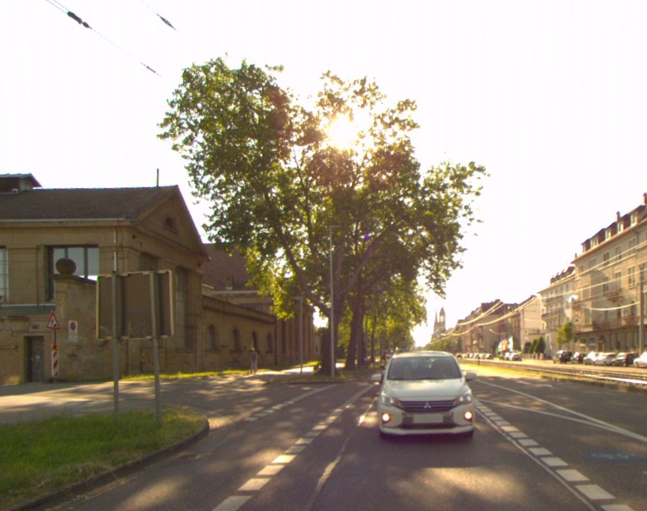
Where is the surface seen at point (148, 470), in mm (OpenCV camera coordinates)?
(-2467, 3059, 7054)

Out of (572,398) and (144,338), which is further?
(572,398)

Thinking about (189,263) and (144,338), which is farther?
(189,263)

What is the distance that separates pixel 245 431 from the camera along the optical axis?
33.4ft

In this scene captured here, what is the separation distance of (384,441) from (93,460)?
4182mm

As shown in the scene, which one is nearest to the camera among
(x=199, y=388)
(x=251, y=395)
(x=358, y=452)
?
(x=358, y=452)

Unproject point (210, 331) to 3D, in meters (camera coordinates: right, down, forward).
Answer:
(-8.18, 5.83, 38.38)

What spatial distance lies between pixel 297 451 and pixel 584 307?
231ft

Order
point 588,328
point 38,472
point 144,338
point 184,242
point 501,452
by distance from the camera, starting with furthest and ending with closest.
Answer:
point 588,328, point 184,242, point 144,338, point 501,452, point 38,472

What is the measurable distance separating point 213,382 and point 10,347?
27.1ft

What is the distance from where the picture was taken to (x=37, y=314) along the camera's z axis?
22.9 meters

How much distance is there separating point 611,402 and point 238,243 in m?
20.1

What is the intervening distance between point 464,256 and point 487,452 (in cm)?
3661

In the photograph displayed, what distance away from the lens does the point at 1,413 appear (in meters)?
12.3

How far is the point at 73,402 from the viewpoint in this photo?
14633 millimetres

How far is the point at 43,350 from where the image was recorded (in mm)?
22758

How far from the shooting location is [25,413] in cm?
1232

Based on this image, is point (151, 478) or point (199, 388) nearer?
point (151, 478)

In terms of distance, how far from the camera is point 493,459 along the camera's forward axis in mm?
6645

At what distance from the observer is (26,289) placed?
27828 millimetres

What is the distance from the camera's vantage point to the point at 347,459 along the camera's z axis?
286 inches

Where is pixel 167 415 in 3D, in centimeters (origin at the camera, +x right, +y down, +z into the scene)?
(-348, 366, 1143)

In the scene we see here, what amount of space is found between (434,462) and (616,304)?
6264 cm
